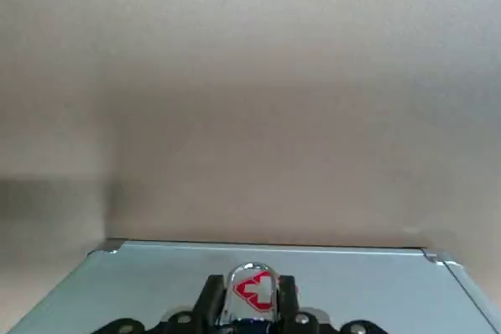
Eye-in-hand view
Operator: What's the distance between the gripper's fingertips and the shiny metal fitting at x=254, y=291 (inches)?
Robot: 0.5
